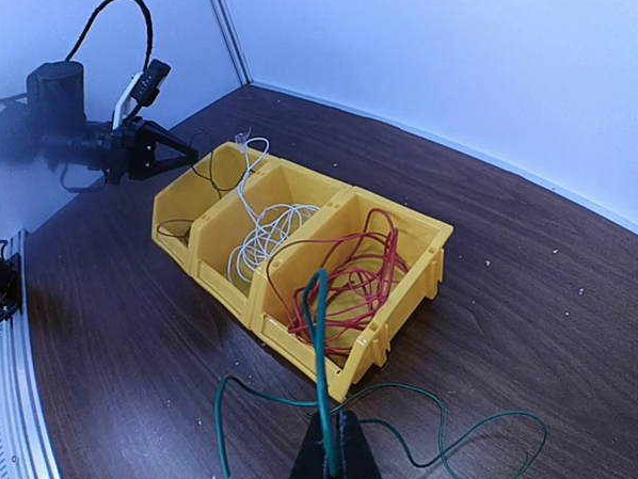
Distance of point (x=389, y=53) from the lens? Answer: 0.530 meters
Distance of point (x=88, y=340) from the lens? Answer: 0.422 meters
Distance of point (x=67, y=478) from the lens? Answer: 0.287 meters
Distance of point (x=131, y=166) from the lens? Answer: 0.388 meters
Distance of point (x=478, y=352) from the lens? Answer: 0.309 meters
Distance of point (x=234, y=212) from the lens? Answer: 0.422 meters
